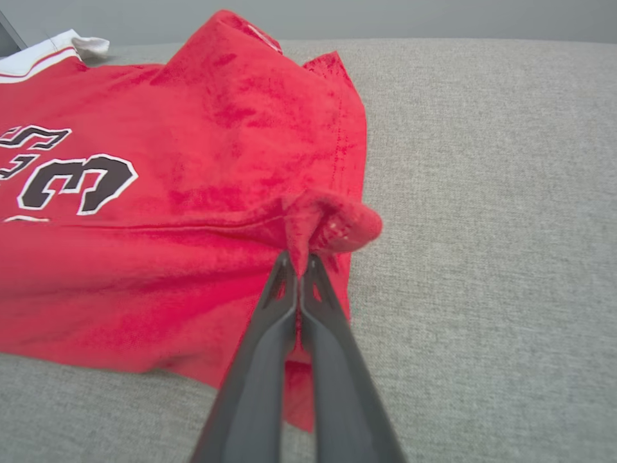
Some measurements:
Question: What is the distance between the camera and the spot at x=166, y=92?
Answer: 0.229 m

Question: checking depth order, the spot at x=600, y=97 or the spot at x=275, y=175 nearer the camera?
Answer: the spot at x=275, y=175

Question: Could you work out the distance between the spot at x=33, y=348 and the spot at x=9, y=127?
Answer: 0.202 m

Question: how far apart the spot at x=166, y=92 and the spot at x=600, y=97
Answer: 0.308 m

Question: Estimate depth: the spot at x=198, y=74.
Answer: 0.219 m

Question: Depth comparison between the spot at x=320, y=103 and the spot at x=9, y=127: which is farther?
Answer: the spot at x=9, y=127

Question: Quick sanity check: the spot at x=33, y=348 more than 0.3 m out from the camera?
Answer: no

Question: How far is the spot at x=198, y=74 to the spot at x=275, y=175?
Answer: 0.114 m

